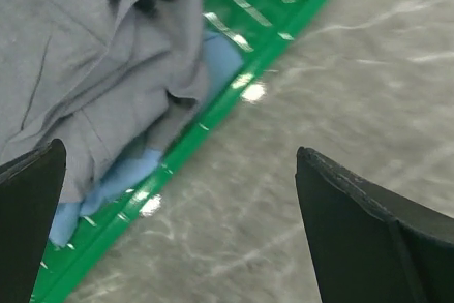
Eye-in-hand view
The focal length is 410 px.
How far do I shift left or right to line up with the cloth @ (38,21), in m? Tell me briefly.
0.085 m to the left, more or less.
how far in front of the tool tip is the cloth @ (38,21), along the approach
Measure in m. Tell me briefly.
0.102 m more.
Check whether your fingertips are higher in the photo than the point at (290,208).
Yes.
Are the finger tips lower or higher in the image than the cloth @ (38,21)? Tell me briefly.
The finger tips are lower in the image.
